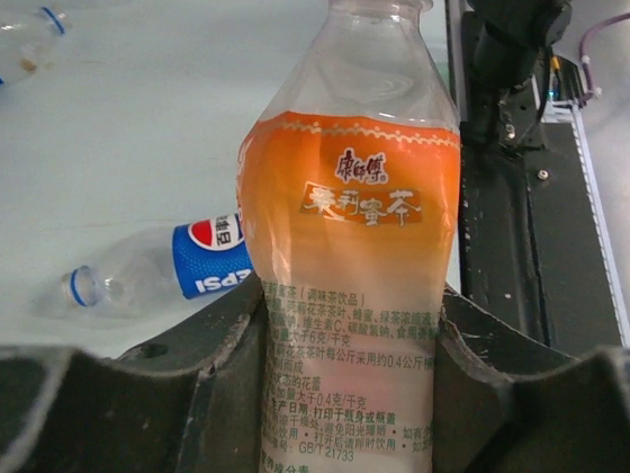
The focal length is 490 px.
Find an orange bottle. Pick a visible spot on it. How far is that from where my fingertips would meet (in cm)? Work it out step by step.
Where the fingertips would meet: pixel (348, 261), depth ~ 14.9 cm
Orange bottle: pixel (348, 175), depth ~ 9.3 cm
Forward = object depth - fingertip depth = 9.3 - 14.9 = -5.6 cm
Right of the fingertips ~ 0.1 cm
Down from the fingertips ~ -2.3 cm
Straight-line distance = sqrt(forward**2 + right**2 + down**2) = sqrt((-5.6)**2 + 0.1**2 + (-2.3)**2) = 6.1 cm
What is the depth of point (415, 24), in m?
0.121
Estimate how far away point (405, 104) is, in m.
0.101
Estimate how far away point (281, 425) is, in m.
0.092
